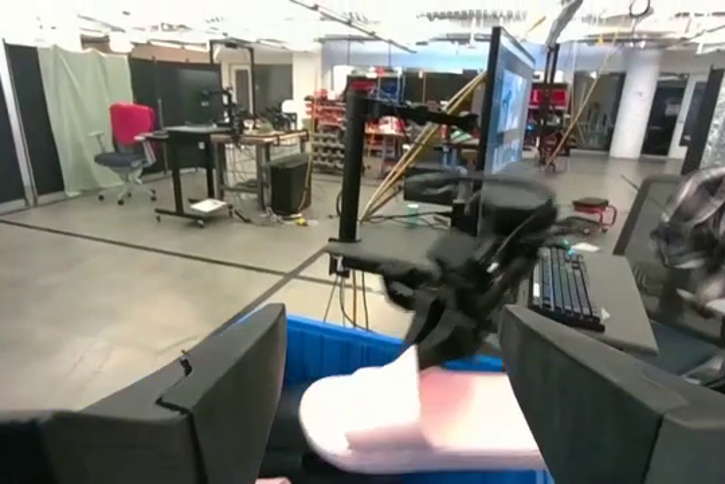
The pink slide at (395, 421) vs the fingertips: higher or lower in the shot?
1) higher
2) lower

2) lower

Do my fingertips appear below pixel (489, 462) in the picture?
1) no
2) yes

1) no

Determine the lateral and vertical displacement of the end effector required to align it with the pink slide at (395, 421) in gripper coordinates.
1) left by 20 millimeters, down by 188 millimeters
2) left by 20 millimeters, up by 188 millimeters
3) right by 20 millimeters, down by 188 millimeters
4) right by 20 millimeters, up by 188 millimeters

3) right by 20 millimeters, down by 188 millimeters

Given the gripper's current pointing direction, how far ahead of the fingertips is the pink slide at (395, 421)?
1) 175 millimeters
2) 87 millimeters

1) 175 millimeters

